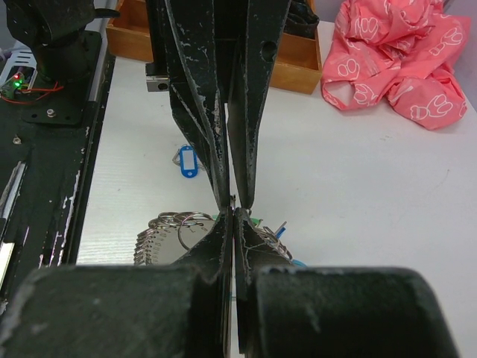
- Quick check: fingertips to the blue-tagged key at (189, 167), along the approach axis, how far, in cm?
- 17cm.
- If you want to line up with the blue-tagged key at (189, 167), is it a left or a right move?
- Left.
